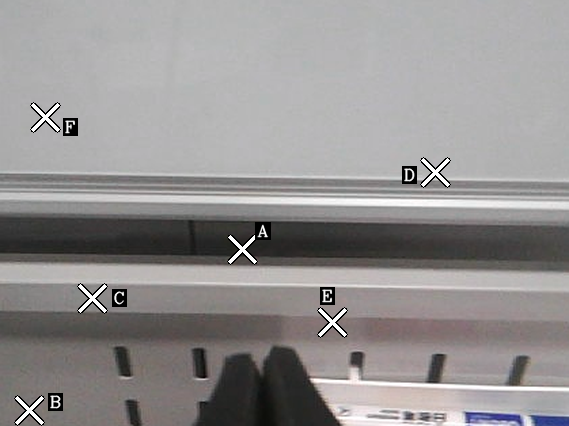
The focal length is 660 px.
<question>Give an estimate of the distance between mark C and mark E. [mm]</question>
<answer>That's roughly 121 mm.</answer>
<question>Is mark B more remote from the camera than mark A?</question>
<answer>yes</answer>
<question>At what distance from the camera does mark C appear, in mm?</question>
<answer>That's 320 mm.</answer>
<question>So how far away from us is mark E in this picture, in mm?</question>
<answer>About 344 mm from the camera.</answer>
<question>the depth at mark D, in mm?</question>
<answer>Approximately 276 mm.</answer>
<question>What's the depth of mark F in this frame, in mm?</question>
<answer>That's 272 mm.</answer>
